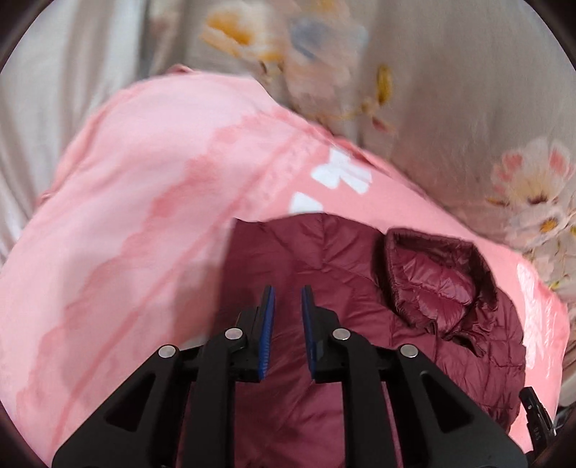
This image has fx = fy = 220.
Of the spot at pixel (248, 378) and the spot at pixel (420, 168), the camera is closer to the spot at pixel (248, 378).
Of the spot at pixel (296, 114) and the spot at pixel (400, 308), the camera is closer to the spot at pixel (400, 308).
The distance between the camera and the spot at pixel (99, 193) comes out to 8 inches.
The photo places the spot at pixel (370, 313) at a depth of 8 inches.
